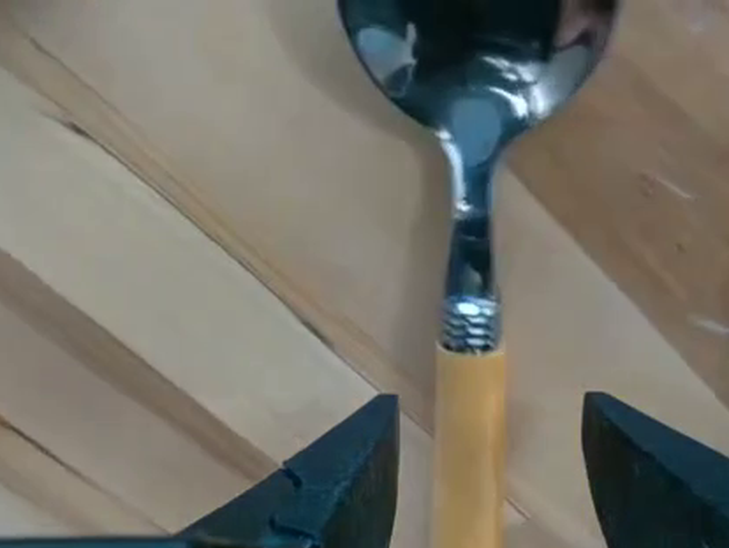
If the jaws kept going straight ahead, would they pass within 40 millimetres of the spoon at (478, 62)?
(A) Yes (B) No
(B) No
